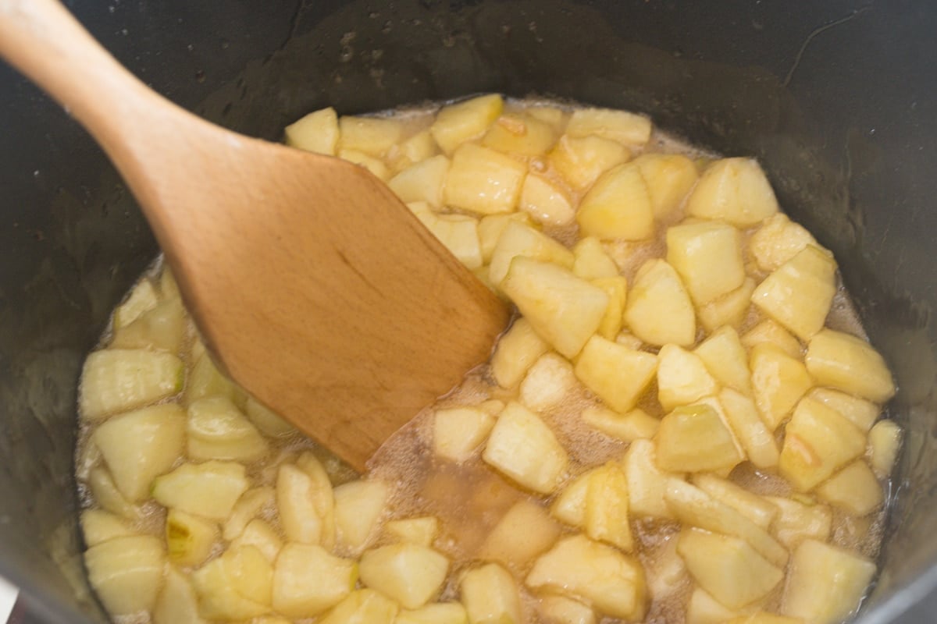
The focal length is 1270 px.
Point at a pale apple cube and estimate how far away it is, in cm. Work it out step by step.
Pixel: (720, 519)
Endpoints: (666, 489), (787, 557)
Apparent span = sqrt((787 - 666)^2 + (557 - 489)^2) = 139 px
Real span ≈ 3.1 cm
Distance from the camera = focal length * real span / apparent span = 1270 * 3.1 / 139 = 28.3 cm
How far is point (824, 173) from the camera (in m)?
0.333
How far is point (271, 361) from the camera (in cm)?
27.3
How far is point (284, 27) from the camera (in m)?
0.335
